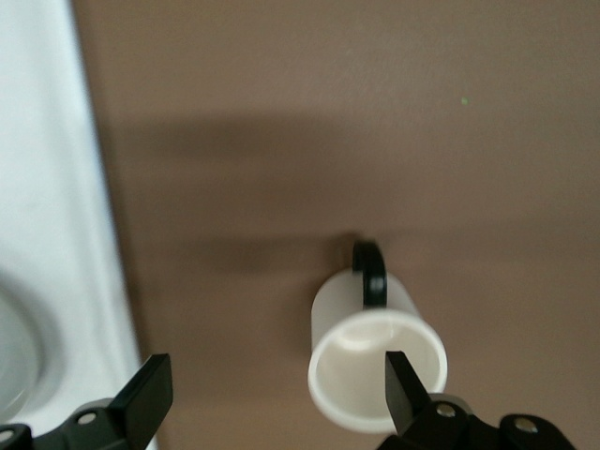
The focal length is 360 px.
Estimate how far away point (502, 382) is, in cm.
34.9
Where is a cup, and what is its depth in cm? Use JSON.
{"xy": [366, 316], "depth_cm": 24.4}
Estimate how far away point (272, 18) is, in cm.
26.0
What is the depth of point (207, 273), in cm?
32.1
